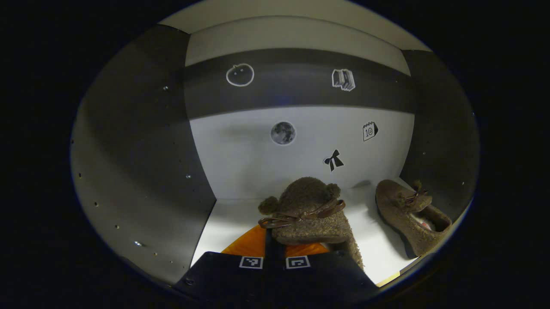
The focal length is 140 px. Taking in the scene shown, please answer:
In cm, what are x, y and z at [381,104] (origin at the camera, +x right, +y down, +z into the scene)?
(20.1, -11.4, 18.0)

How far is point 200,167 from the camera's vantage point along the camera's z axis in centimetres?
23.1

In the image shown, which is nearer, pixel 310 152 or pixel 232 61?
pixel 232 61

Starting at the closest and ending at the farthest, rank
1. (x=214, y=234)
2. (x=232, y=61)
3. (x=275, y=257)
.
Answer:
(x=275, y=257) → (x=232, y=61) → (x=214, y=234)

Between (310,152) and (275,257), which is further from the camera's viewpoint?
(310,152)

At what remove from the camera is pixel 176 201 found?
0.147 metres

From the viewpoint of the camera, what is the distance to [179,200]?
15.5cm

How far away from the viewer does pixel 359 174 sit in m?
0.252

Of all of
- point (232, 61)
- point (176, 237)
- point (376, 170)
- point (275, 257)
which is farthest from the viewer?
point (376, 170)

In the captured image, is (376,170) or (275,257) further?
(376,170)

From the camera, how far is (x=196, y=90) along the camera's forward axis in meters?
0.172

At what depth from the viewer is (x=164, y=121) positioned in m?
0.136

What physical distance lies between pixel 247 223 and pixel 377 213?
254mm

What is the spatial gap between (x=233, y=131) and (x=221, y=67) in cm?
12.4

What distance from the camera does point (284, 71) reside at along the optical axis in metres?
0.165

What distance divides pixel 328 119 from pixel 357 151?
96 mm

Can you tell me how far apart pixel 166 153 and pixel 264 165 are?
0.160 m

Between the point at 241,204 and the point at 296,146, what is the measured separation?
0.581 ft

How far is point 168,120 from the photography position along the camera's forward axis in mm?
144

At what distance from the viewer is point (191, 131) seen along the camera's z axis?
0.205 metres

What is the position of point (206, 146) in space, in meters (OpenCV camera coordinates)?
(-0.120, -0.023, 0.220)

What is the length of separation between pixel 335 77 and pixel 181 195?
1.029 ft

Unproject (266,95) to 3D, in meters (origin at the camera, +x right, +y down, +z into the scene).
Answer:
(-0.012, -0.105, 0.183)
